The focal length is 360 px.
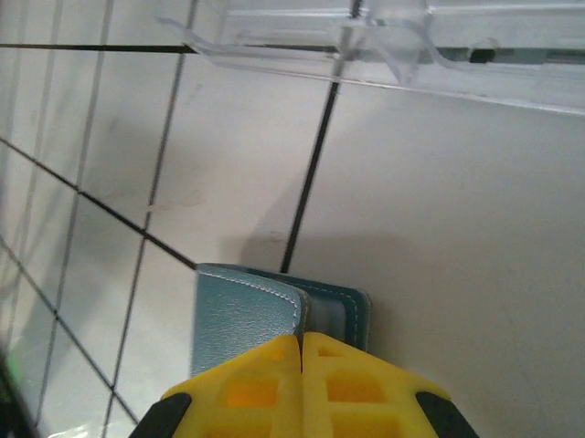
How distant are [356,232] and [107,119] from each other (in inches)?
7.74

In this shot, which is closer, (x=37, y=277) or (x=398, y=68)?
(x=398, y=68)

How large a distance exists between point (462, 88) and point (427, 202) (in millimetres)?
32

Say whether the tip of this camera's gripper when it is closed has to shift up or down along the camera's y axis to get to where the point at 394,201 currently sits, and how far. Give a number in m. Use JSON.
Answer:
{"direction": "up", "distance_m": 0.041}

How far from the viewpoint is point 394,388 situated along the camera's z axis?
65 millimetres

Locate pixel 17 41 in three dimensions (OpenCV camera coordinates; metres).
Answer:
(-0.282, -0.186, 0.368)

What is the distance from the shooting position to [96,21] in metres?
0.251

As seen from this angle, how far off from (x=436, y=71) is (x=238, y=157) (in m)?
0.084

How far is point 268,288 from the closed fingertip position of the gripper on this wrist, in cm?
2.2

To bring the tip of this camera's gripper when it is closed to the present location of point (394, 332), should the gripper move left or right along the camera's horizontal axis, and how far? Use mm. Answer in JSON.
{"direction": "right", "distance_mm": 29}

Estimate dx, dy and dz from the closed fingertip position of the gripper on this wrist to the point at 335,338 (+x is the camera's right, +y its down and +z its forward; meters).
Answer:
(0.010, -0.002, 0.007)

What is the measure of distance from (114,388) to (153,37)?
20.6 cm

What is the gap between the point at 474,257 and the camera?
0.096 meters

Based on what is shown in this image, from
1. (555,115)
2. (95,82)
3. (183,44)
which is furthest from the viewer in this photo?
(95,82)

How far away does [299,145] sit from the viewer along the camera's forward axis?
0.441 ft

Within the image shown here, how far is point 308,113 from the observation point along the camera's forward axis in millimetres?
132

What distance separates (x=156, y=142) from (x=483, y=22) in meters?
0.160

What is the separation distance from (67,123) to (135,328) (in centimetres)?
17.8

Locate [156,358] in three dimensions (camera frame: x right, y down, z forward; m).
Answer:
(-0.071, 0.071, 0.188)

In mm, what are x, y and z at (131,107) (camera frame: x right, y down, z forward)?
(-96, -69, 215)

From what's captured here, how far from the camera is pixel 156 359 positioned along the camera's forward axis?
18.8 cm

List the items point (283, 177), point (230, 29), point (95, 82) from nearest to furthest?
point (283, 177)
point (230, 29)
point (95, 82)

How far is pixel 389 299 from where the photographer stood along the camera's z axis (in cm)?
11.0

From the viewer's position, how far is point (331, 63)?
12.6cm

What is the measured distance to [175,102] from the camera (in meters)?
0.186

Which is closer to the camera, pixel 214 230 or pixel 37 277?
pixel 214 230

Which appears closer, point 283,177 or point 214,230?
point 283,177
